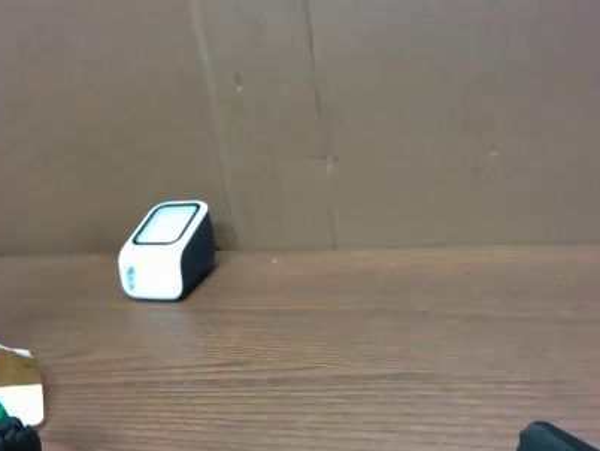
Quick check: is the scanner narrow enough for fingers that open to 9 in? yes
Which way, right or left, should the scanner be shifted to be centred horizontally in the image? right
